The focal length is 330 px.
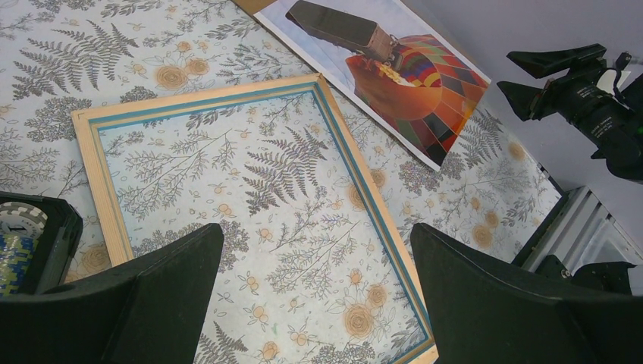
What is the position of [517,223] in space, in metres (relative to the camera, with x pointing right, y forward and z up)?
(0.341, 0.567, -0.066)

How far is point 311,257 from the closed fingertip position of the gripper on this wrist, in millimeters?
283

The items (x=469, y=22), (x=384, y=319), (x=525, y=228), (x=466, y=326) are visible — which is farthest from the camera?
(x=469, y=22)

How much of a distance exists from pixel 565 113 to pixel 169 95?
583 mm

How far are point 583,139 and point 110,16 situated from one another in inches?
32.87

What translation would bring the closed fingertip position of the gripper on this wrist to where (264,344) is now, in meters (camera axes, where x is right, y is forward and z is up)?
(-0.064, 0.219, -0.162)

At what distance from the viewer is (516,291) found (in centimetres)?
7.1

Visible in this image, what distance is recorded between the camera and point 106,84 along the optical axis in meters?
0.412

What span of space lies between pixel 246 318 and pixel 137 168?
21.9cm

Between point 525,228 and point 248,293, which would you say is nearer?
point 248,293

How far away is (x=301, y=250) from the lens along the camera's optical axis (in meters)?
0.421

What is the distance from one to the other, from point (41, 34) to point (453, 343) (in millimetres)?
556

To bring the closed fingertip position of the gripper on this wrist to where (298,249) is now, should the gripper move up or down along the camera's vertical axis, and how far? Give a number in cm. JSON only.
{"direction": "down", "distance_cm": 6.4}

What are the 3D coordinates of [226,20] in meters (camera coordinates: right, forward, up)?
(-0.153, 0.511, 0.261)

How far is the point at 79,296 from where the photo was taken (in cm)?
6.3

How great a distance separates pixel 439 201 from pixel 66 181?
0.504 m

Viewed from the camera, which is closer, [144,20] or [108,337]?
[108,337]

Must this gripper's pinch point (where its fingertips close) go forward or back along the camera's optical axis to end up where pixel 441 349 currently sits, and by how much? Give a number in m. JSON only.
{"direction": "back", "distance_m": 0.037}

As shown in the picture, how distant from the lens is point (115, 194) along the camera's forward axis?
0.369m

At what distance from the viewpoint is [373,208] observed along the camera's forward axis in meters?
0.472

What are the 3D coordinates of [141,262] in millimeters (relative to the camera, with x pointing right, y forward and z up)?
(-53, 94, -23)

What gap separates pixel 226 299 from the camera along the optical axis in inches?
14.62

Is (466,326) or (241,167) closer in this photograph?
(466,326)

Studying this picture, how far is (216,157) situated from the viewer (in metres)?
0.427

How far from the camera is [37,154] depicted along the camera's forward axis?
0.358 m

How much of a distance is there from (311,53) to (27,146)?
1.305ft

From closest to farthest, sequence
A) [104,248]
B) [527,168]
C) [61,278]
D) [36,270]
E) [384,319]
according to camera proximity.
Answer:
[36,270]
[61,278]
[104,248]
[384,319]
[527,168]
